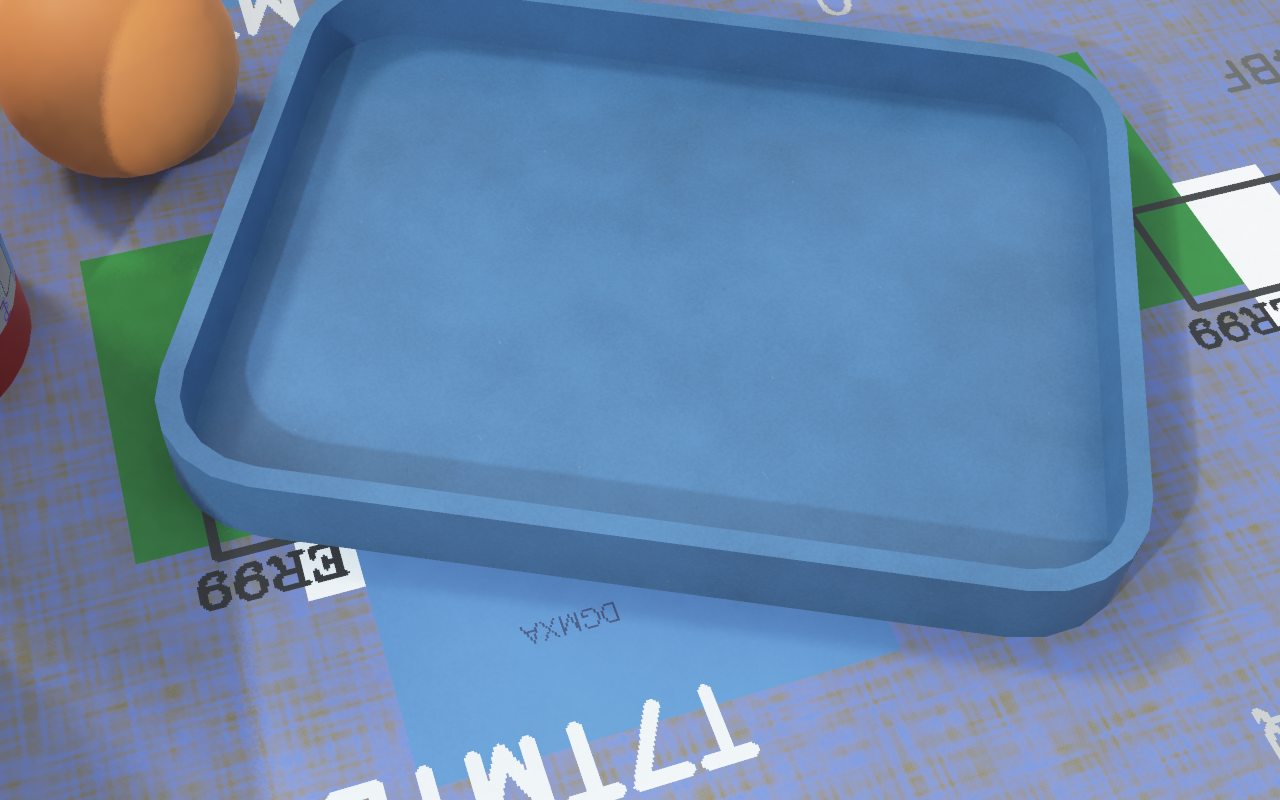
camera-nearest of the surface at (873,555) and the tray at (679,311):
the surface at (873,555)
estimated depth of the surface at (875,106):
45 cm
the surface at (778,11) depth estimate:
48 cm
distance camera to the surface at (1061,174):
44 cm
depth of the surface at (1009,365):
40 cm
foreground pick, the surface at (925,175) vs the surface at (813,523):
the surface at (813,523)
